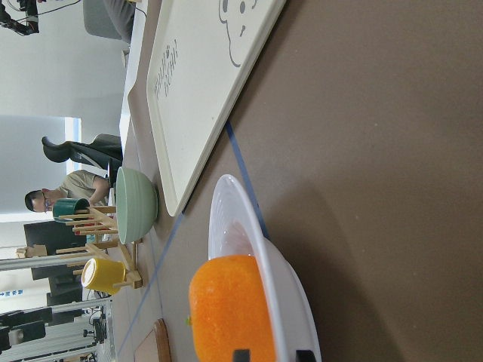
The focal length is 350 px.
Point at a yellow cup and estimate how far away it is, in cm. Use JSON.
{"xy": [101, 273], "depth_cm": 74.1}
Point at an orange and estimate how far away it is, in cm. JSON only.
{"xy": [230, 320], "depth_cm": 18.5}
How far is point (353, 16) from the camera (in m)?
0.185
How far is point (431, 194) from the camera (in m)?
0.148
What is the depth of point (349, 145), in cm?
19.1
